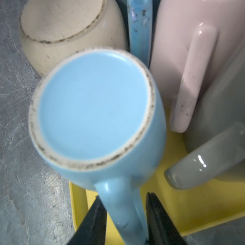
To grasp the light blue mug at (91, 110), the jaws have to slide left.
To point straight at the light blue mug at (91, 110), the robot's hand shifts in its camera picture up.
